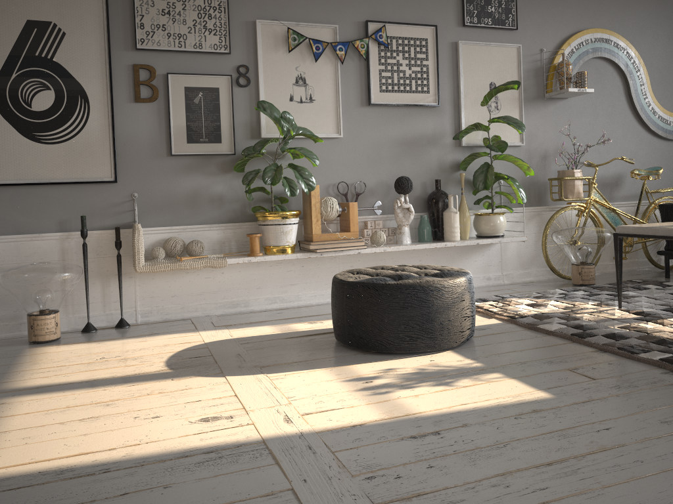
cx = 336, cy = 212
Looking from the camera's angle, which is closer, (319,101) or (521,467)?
(521,467)

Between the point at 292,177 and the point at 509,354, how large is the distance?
6.46 ft

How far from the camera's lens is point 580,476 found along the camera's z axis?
1489 millimetres

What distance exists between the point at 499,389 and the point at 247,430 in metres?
0.94

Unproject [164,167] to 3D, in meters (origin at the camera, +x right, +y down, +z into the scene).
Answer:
(-1.10, -0.29, 3.72)

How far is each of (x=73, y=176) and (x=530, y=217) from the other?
3.39 metres

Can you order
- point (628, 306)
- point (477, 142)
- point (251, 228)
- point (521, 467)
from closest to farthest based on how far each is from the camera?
point (521, 467)
point (628, 306)
point (251, 228)
point (477, 142)

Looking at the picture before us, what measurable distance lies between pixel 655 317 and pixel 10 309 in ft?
11.9

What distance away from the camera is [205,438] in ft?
6.01

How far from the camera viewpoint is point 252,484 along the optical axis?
4.97 ft

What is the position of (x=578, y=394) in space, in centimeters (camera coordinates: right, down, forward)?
(86, 65, 208)

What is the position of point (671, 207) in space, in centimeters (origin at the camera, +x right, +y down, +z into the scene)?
(258, -4, 449)

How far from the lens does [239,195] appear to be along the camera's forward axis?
3.89 metres

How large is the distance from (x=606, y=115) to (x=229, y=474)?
4544mm

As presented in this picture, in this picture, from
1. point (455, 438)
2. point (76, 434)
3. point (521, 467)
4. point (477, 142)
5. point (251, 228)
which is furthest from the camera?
point (477, 142)

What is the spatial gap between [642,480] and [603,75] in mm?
4231

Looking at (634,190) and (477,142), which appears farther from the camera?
(634,190)

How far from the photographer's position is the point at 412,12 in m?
4.32

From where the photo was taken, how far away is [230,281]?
3.87 meters

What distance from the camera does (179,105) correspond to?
3729 mm

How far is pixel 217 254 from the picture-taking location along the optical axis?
143 inches

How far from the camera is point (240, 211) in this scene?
389 centimetres
